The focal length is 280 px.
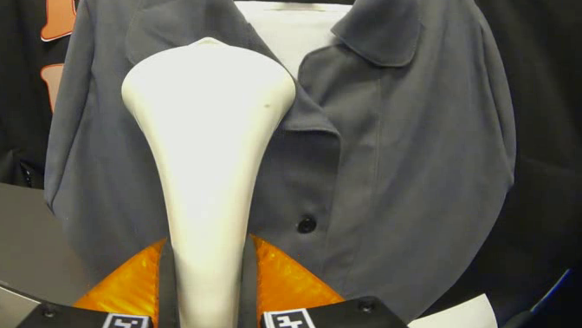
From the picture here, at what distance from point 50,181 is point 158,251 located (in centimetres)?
12.4

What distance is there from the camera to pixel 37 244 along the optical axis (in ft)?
0.955

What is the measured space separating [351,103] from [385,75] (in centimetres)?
4.4

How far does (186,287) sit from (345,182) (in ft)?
0.491

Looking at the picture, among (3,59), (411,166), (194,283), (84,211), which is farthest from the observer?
(3,59)

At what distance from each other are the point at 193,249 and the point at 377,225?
174 mm

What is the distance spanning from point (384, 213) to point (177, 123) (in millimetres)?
197

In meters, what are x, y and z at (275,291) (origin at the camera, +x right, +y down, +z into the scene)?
(-0.002, 0.056, 0.096)

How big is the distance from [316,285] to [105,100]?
19.0 centimetres

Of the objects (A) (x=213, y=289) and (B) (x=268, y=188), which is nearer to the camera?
(A) (x=213, y=289)

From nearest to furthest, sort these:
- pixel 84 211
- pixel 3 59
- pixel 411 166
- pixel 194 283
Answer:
pixel 194 283 → pixel 84 211 → pixel 411 166 → pixel 3 59

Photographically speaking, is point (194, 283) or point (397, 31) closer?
point (194, 283)

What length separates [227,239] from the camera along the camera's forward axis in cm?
12.0

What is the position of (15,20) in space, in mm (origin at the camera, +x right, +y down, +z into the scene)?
(-960, -566, 484)

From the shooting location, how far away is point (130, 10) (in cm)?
15.7

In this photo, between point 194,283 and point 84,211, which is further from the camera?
point 84,211

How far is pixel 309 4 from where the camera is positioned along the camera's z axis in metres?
0.191

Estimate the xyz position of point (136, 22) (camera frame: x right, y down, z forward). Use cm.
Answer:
(-10.7, -11.6, 15.4)

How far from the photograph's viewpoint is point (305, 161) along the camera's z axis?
0.204 meters

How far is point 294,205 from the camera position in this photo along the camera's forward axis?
0.213 meters

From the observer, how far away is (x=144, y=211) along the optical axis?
7.16 inches

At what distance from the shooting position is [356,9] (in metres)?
0.180

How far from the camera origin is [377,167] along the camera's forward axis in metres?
0.225
